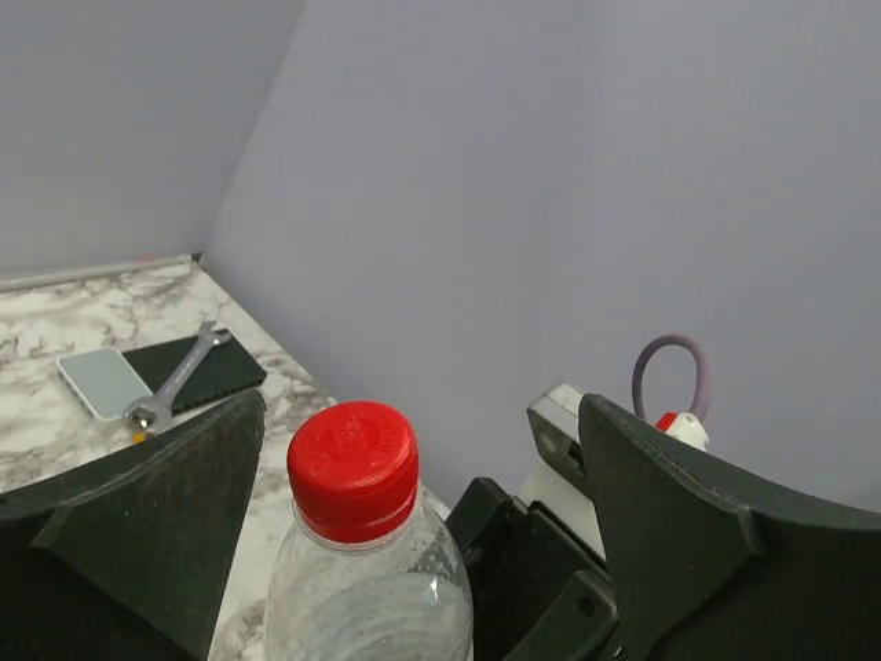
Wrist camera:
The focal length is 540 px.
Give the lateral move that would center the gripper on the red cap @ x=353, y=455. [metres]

0.015 left

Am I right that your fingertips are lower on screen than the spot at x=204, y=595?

no

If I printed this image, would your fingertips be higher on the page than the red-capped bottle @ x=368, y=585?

yes

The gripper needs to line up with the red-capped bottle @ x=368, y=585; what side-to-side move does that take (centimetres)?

1.4 left

